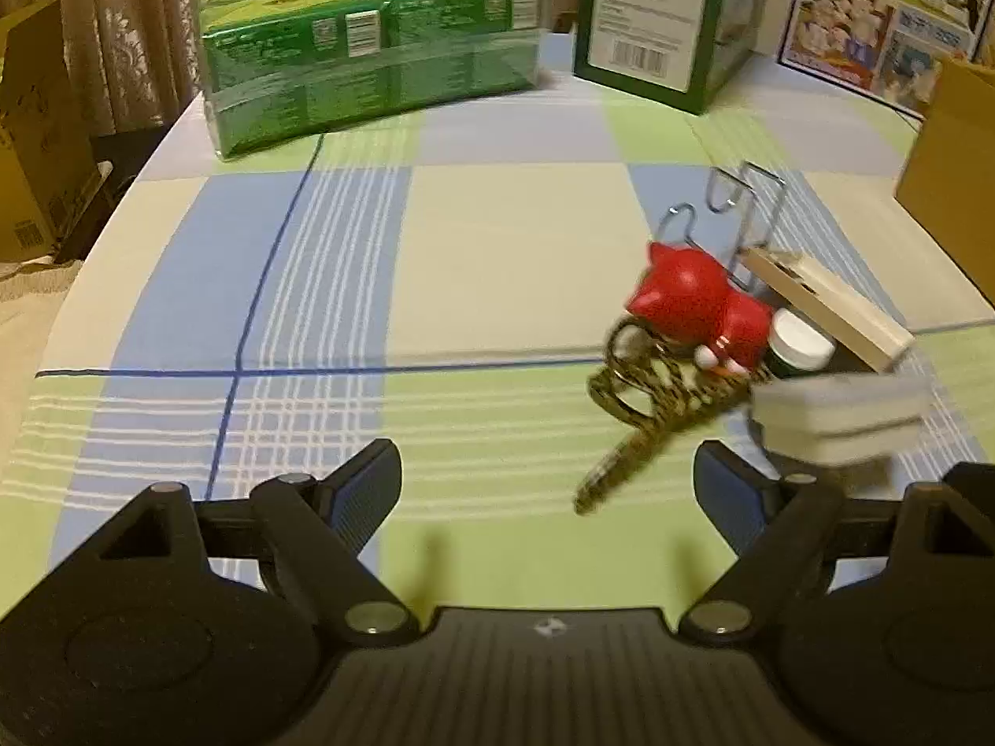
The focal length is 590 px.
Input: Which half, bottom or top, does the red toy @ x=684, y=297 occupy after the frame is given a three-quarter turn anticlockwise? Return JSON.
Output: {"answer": "bottom"}
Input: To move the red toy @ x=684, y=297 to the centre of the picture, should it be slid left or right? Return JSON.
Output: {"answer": "left"}
